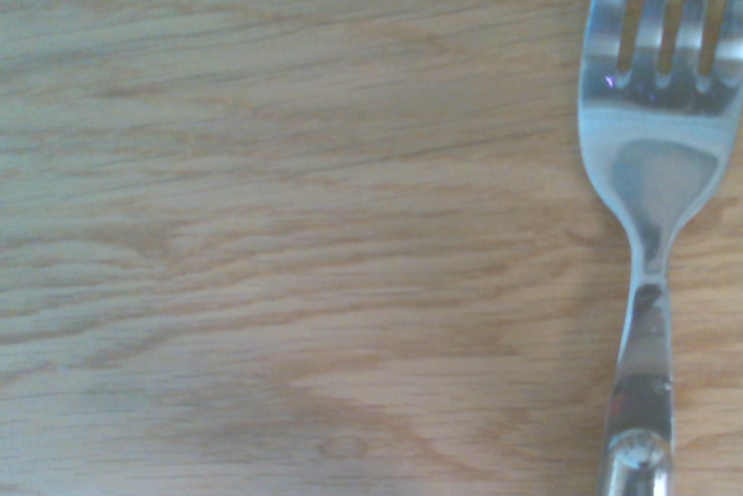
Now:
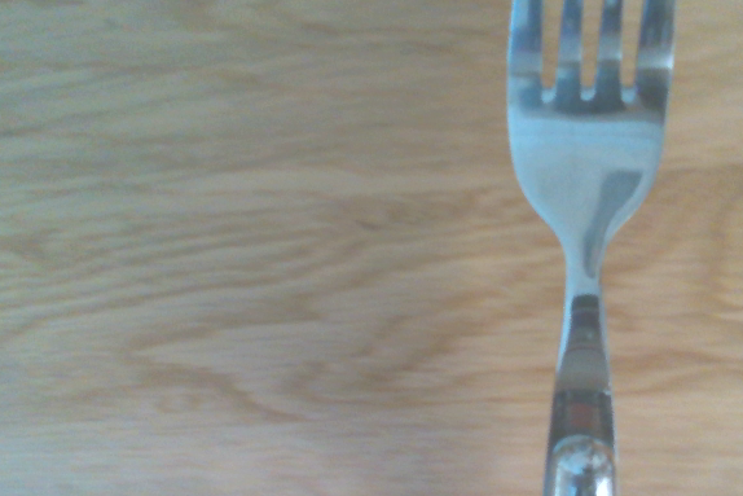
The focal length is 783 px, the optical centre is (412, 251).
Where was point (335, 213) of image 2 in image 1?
[543, 221]
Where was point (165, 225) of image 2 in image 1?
[326, 226]
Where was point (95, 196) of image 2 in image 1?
[239, 184]
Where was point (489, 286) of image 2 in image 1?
[735, 324]
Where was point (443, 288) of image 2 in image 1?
[674, 322]
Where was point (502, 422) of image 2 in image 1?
[736, 491]
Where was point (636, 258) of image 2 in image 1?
out of view
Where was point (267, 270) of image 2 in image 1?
[451, 287]
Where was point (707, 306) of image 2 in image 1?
out of view
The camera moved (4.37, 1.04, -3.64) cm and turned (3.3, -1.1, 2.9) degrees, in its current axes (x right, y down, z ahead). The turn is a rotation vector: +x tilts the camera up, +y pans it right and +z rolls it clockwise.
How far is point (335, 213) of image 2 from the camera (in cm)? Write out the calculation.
Same point in image 1: (543, 221)
Lens distortion: small
Corrected for the turn = (543, 221) rotated by (-3.3, 1.1, -2.9) degrees = (558, 259)
Shift in x = 558 - 335 = 223 px
Pixels from centre = 558 - 412 = 146 px
Depth = (focal length * move right - pixels from centre * move ahead) / shift = (783 * 4.37 - 146 * (-3.64)) / 223 = (3421.71 - (-531.44)) / 223 = 3953.15 / 223 = 17.7 cm
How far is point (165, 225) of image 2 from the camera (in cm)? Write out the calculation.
Same point in image 1: (326, 226)
Lens distortion: small
Corrected for the turn = (326, 226) rotated by (-3.3, 1.1, -2.9) degrees = (341, 275)
Shift in x = 341 - 165 = 176 px
Pixels from centre = 341 - 412 = -71 px
Depth = (focal length * move right - pixels from centre * move ahead) / shift = (783 * 4.37 - (-71) * (-3.64)) / 176 = (3421.71 - 258.44) / 176 = 3163.27 / 176 = 18.0 cm
